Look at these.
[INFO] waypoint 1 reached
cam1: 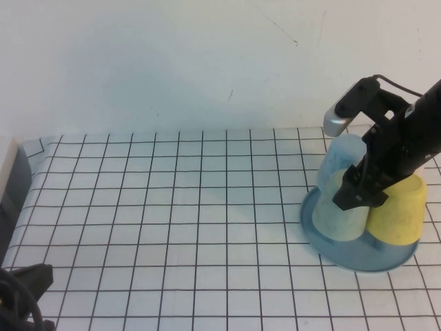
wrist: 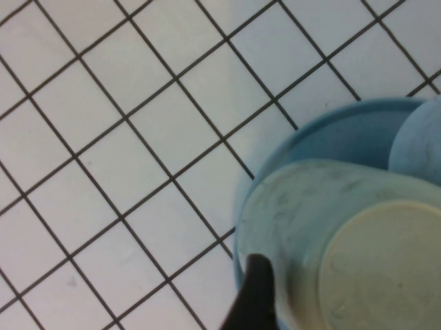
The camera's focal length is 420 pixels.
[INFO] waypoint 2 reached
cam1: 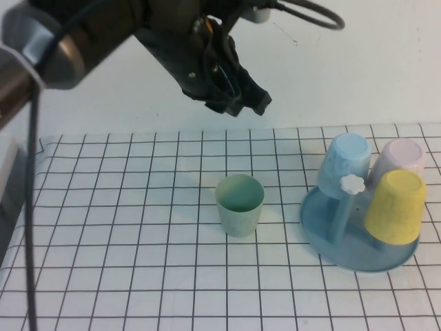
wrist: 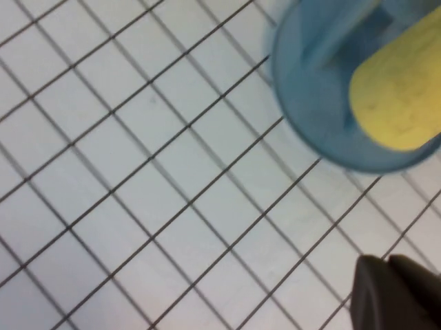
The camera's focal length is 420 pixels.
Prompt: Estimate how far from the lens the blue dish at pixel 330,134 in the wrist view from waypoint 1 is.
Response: The camera is 0.258 meters from the blue dish at pixel 330,134 in the wrist view from waypoint 1.

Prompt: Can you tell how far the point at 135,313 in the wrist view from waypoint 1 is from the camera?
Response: It's about 0.263 meters away.

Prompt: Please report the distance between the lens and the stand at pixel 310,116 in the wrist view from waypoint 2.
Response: 0.369 meters from the camera.

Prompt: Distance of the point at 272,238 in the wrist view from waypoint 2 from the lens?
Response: 0.346 meters from the camera.

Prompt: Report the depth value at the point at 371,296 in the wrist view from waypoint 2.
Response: Close to 0.098 meters.

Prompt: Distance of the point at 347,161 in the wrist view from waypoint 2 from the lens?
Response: I'd estimate 0.367 meters.

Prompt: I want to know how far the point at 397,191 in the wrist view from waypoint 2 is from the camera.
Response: 0.373 meters from the camera.

